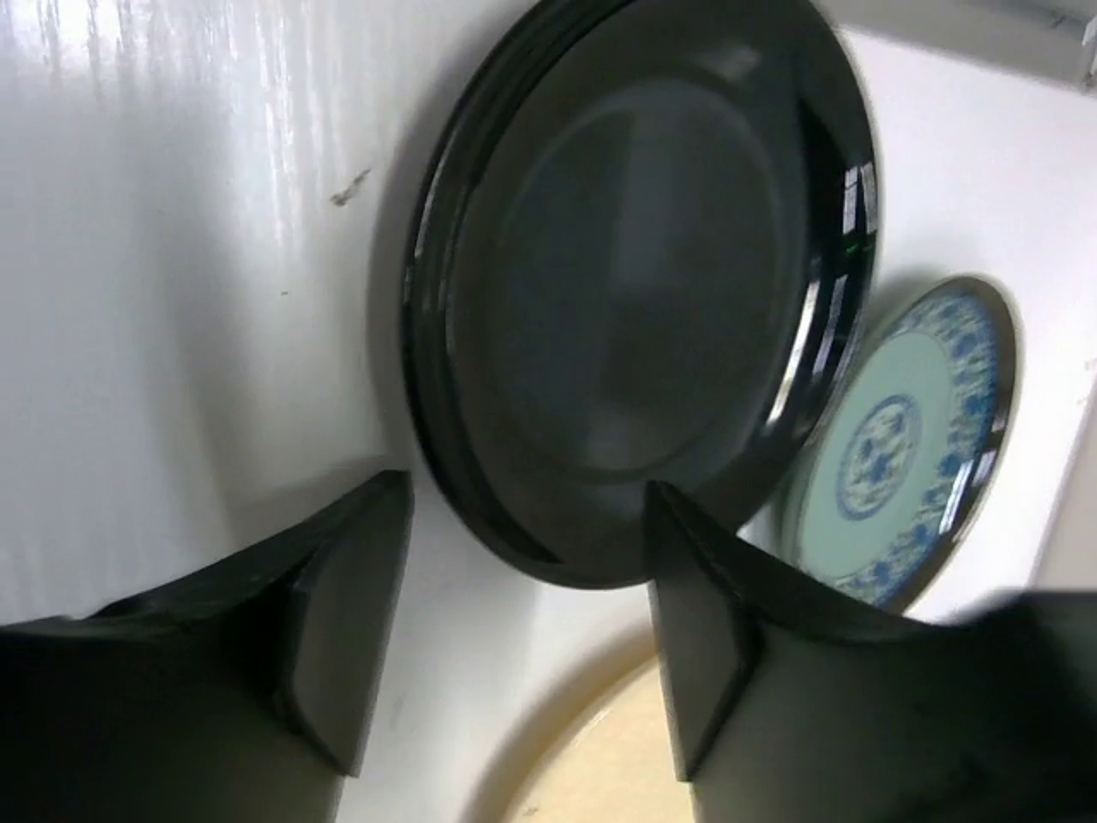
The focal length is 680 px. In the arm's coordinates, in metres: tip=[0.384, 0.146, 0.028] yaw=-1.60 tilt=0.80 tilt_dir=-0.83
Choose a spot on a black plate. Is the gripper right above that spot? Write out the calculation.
Black plate: at (638, 273)
Spot straight below the gripper: (504, 482)
Error right in the picture ~ 0.043 m
Error up in the picture ~ 0.043 m
Picture right, in the arm's axes = (cos(yaw), sin(yaw)) = (cos(-1.60), sin(-1.60)) = (-0.029, -1.000)
Picture up, in the arm's axes = (-sin(yaw), cos(yaw)) = (1.000, -0.029)
Move = error right * picture right + error up * picture up = 0.043 * (-0.029, -1.000) + 0.043 * (1.000, -0.029) = (0.042, -0.044) m
New position = tip + move = (0.384, 0.146) + (0.042, -0.044) = (0.426, 0.102) m
Distance to move = sqrt(0.042**2 + (-0.044)**2) = 0.061 m
Lined up (within 0.02 m)? 0.061 >= 0.02, so no
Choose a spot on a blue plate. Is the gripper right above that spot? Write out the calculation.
Blue plate: at (888, 487)
Spot straight below the gripper: (504, 482)
Error right in the picture ~ 0.190 m
Error up in the picture ~ -0.057 m
Picture right, in the arm's axes = (cos(yaw), sin(yaw)) = (cos(-1.60), sin(-1.60)) = (-0.029, -1.000)
Picture up, in the arm's axes = (-sin(yaw), cos(yaw)) = (1.000, -0.029)
Move = error right * picture right + error up * picture up = 0.190 * (-0.029, -1.000) + (-0.057) * (1.000, -0.029) = (-0.063, -0.188) m
New position = tip + move = (0.384, 0.146) + (-0.063, -0.188) = (0.321, -0.042) m
Distance to move = sqrt((-0.063)**2 + (-0.188)**2) = 0.198 m
Lined up (within 0.02 m)? 0.198 >= 0.02, so no
